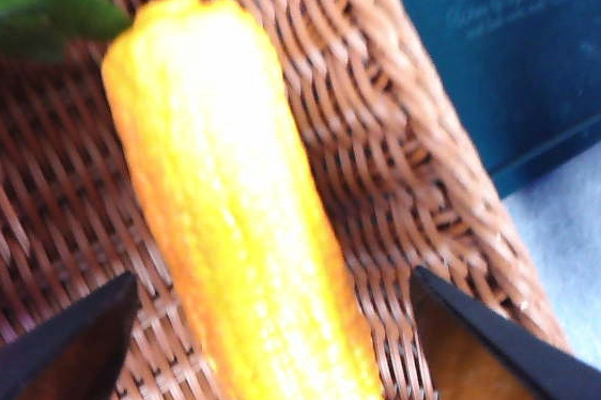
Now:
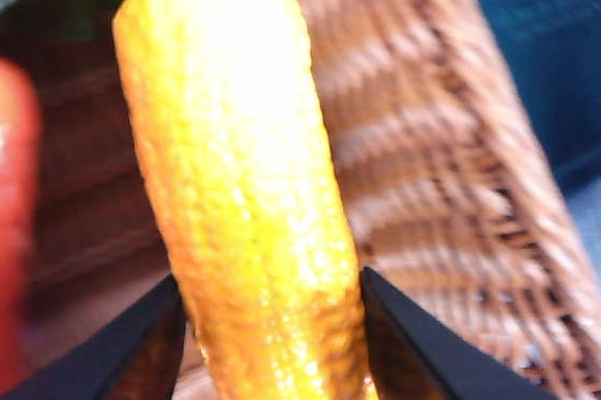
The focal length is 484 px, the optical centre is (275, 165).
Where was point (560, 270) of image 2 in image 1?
[499, 257]
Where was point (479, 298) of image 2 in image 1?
hidden
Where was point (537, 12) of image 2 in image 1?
[490, 10]
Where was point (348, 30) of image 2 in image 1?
[287, 37]
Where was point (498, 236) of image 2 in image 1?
[438, 227]
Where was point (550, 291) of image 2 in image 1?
[489, 277]
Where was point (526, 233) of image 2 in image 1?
[462, 222]
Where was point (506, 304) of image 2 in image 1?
hidden
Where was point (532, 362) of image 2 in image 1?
hidden
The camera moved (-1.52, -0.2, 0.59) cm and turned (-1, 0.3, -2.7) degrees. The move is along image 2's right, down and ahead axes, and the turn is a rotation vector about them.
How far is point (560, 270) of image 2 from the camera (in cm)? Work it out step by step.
Match in image 1: (499, 257)
Lens distortion: small
With the camera's turn undone = (499, 257) rotated by (1, -0.3, 2.7) degrees = (491, 258)
Disparity in x = 491 - 560 = -69 px
Pixels from centre = 491 - 275 = 216 px
Depth = (focal length * move right - pixels from centre * move ahead) / disparity = (484 * (-1.52) - 216 * 0.59) / (-69) = (-735.68 - 127.44) / (-69) = -863.12 / (-69) = 12.5 cm
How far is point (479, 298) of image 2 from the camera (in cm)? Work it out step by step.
Match in image 1: hidden, so can't triangulate
Depth by eye ≈ 13.5 cm
